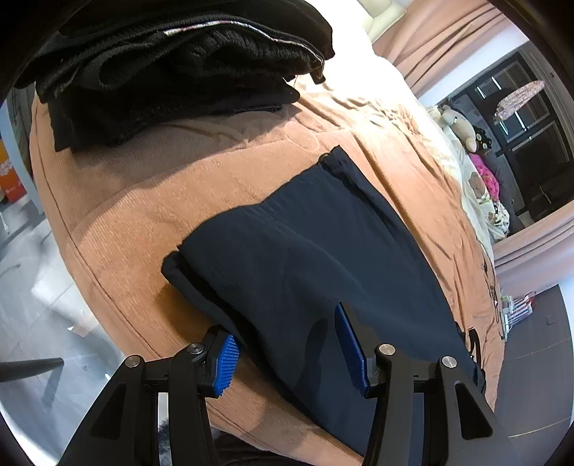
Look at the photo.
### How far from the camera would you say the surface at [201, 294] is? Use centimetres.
Approximately 10.2 centimetres

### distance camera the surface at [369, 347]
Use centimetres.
Approximately 7.7 centimetres

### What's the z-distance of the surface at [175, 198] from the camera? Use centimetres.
Approximately 13.4 centimetres

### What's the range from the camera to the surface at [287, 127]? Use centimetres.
Approximately 24.4 centimetres

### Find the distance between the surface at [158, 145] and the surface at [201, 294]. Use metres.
Approximately 0.126 metres

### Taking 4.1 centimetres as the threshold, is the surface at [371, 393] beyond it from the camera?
Yes

